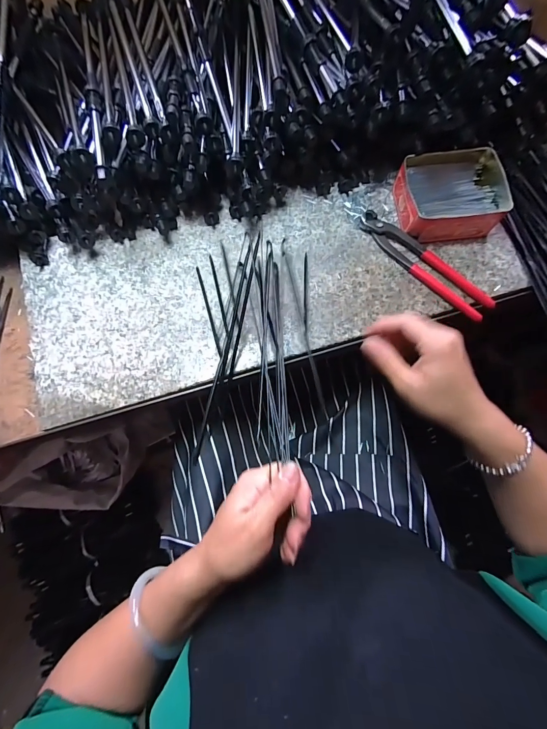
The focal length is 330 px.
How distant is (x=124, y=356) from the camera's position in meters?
0.401

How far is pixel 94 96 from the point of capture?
1.223ft

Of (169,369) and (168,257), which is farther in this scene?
(168,257)

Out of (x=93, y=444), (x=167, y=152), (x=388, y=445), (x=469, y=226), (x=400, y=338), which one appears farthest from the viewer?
(x=93, y=444)

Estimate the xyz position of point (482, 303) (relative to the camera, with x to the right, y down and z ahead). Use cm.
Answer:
(26.2, -7.6, 40.8)

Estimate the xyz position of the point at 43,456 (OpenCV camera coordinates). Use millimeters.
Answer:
(-464, 186, 657)

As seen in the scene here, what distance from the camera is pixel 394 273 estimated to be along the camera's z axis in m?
0.428

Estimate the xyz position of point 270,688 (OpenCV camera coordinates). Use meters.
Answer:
(-0.002, 0.201, 0.202)

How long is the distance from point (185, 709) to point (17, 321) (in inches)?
18.38

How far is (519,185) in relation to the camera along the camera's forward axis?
44.6 cm

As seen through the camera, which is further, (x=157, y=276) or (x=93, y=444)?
(x=93, y=444)

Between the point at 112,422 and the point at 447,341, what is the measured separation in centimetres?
68.4

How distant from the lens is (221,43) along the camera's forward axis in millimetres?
433

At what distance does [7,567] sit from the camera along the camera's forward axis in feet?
3.572

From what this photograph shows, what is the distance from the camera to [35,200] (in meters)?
0.415

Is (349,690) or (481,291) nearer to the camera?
(349,690)

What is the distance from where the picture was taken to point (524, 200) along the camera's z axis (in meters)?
0.441

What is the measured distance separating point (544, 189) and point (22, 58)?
2.400ft

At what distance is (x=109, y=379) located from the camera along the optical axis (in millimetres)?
394

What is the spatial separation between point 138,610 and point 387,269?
0.452 meters

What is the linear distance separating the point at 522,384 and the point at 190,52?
120.8cm

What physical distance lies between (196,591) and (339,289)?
35.2 centimetres

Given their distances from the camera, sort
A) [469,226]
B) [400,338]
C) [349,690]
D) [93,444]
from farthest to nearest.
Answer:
[93,444] > [469,226] > [400,338] > [349,690]
